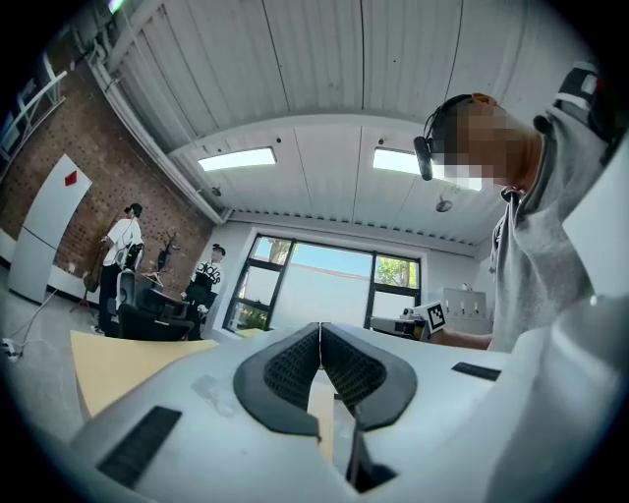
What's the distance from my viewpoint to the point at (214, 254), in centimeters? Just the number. 202.2
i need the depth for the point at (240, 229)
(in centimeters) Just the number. 310.1
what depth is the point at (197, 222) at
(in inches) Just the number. 105.9
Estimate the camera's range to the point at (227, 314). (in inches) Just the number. 101.9
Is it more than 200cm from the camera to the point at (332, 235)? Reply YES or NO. YES
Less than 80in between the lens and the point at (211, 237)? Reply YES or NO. NO
